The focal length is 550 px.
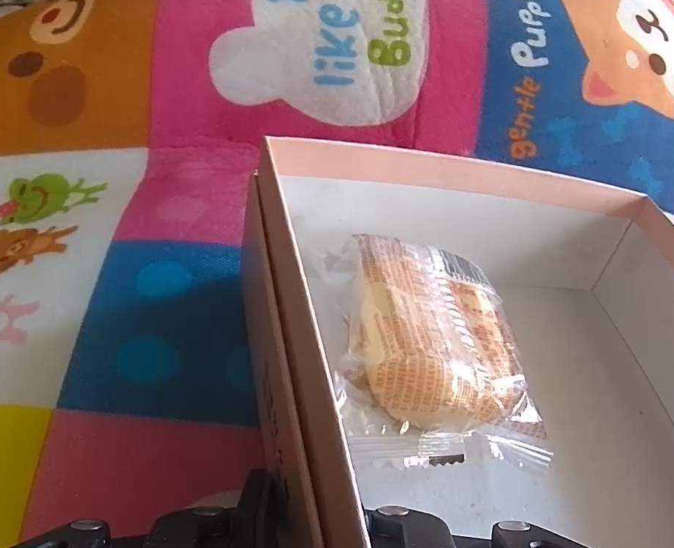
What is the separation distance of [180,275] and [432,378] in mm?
116

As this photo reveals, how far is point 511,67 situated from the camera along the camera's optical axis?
0.323 meters

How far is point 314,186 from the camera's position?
206mm

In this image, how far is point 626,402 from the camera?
0.218 m

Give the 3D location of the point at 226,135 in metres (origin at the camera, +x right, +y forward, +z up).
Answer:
(-0.063, 0.315, 0.082)

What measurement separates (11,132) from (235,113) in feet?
0.447

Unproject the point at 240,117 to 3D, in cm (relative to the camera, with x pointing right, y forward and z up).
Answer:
(-5.5, 31.4, 9.3)

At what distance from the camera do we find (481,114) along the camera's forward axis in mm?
330

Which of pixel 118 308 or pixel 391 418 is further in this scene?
pixel 118 308

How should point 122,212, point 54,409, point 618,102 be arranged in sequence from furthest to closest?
point 618,102 → point 122,212 → point 54,409

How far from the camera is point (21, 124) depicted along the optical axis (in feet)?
0.935

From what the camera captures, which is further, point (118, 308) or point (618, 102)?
point (618, 102)

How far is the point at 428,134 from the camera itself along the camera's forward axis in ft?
1.080

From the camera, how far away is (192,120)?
309 mm

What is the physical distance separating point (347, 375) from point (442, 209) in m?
0.091

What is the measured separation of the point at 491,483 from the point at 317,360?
0.096 meters

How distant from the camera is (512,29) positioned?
31.9cm

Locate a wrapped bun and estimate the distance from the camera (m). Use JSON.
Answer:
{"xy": [428, 341], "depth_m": 0.174}
